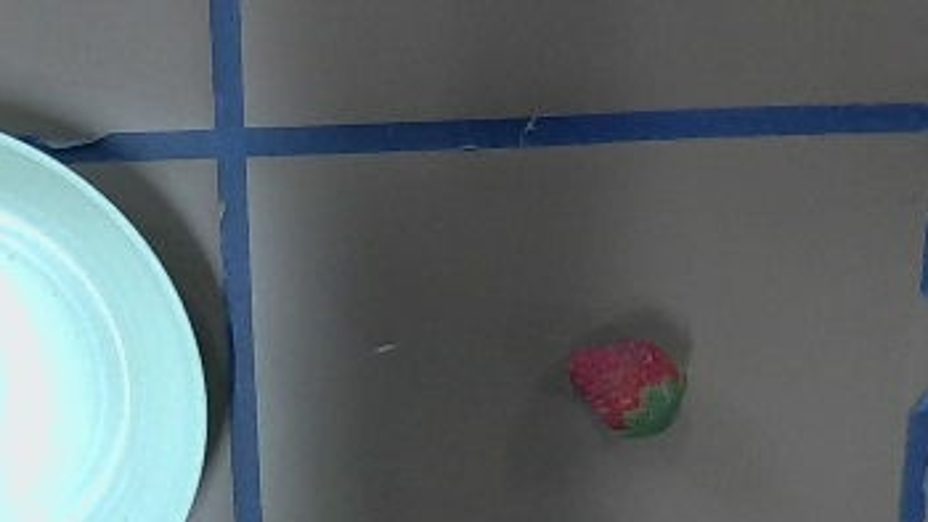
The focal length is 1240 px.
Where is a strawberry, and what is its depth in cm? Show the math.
Position in the image: (627, 380)
Endpoints: (595, 347), (670, 422)
Apparent size = √((670 − 595)² + (422 − 347)²) = 106 px
Actual size ≈ 3.5 cm
Depth = focal length × actual size ÷ apparent size = 1240 × 3.5 ÷ 106 = 40.9 cm
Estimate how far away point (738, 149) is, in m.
0.409
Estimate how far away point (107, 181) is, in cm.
41.5
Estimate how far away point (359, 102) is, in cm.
40.8
